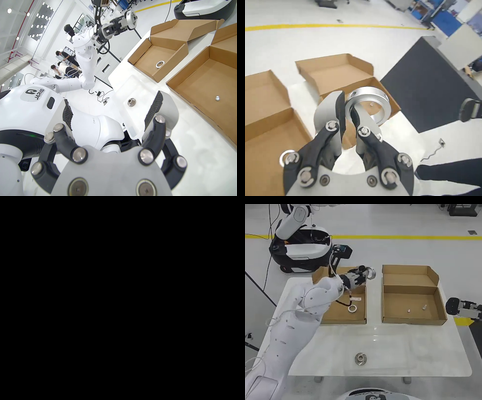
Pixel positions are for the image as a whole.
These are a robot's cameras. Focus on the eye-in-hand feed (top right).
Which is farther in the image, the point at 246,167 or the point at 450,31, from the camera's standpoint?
the point at 450,31

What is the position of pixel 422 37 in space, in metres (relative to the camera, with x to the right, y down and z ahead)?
(0.476, -0.493, 0.961)

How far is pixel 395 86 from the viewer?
50.85 inches

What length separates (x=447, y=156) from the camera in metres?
1.78

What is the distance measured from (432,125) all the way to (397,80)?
1.892ft

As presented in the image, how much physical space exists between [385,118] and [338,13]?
3116mm

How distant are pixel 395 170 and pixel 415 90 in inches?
47.24

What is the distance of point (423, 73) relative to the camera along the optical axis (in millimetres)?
1051

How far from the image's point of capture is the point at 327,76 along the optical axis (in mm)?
526

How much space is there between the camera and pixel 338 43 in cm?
194.0

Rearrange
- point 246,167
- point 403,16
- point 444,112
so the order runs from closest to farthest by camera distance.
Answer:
point 246,167
point 444,112
point 403,16

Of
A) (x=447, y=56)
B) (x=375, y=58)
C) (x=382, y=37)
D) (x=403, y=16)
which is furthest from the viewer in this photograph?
(x=403, y=16)

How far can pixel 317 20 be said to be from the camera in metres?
1.99

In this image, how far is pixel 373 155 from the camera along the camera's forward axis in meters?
0.08

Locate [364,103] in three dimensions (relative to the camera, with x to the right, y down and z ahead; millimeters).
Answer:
(3, 27, 553)

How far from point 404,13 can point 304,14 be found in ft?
16.13

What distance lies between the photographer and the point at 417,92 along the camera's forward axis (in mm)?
1151

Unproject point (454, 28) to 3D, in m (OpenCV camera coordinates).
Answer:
(4.029, -3.048, 5.181)

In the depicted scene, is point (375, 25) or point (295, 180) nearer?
point (295, 180)

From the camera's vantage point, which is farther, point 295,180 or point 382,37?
point 382,37

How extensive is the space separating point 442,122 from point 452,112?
13.7 centimetres

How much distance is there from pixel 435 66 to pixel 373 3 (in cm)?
432.8

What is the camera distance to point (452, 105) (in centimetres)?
99.3
